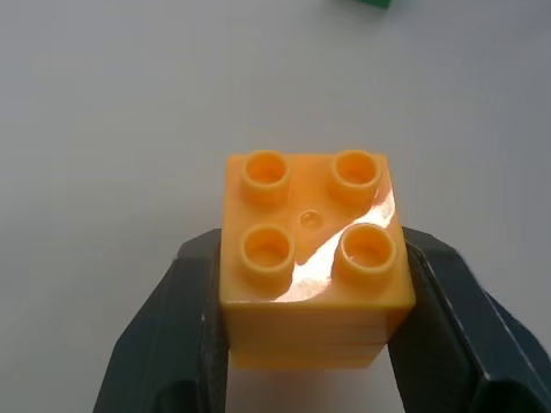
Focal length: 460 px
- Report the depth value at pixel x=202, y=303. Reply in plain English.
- Roughly 68 mm from the viewpoint.
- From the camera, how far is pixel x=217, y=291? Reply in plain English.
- Roughly 78 mm.
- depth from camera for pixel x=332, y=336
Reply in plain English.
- That's 85 mm.
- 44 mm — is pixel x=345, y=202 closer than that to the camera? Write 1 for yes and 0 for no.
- 0
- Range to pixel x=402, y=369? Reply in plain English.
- Approximately 82 mm.
